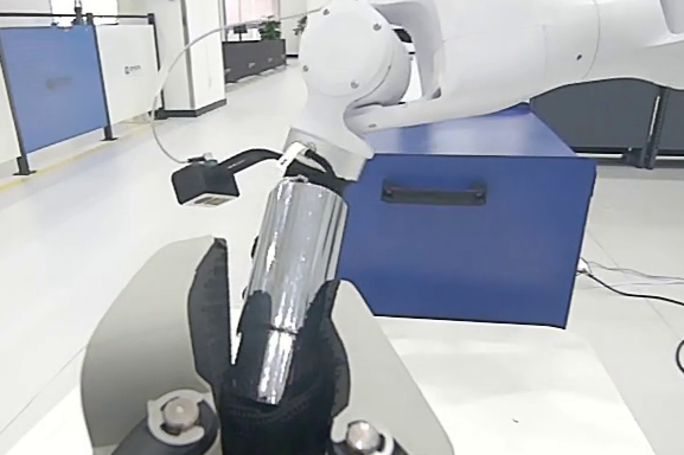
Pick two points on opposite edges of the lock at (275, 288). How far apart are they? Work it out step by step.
True size ≈ 1.6 cm
Edge pixels: (248, 283), (314, 297)
Size in pixels = √((314 − 248)² + (297 − 283)²) = 67 px
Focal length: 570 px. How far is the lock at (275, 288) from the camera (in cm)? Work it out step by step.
Depth = focal length × true size / size in pixels = 570 × 1.6 / 67 = 13.6 cm
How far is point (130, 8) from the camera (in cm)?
585.6
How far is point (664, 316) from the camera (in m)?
2.02
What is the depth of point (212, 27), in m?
6.49
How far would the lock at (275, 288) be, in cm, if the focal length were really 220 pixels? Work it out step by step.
Depth = focal length × true size / size in pixels = 220 × 1.6 / 67 = 5.3 cm
